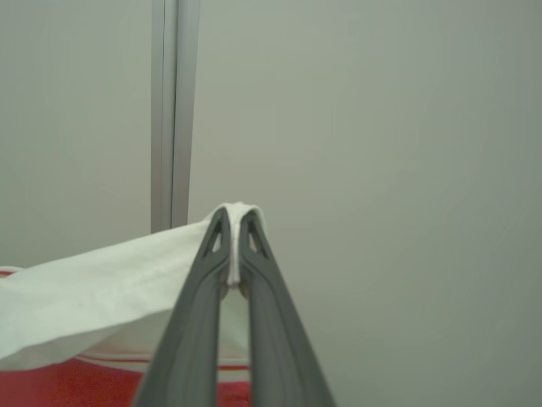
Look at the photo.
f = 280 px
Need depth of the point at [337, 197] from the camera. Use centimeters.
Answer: 47.8
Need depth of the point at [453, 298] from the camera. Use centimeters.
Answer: 53.2
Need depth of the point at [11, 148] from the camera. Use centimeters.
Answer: 43.2
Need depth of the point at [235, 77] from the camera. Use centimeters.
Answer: 42.4
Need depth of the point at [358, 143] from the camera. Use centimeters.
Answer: 45.4
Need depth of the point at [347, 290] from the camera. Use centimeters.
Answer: 52.6
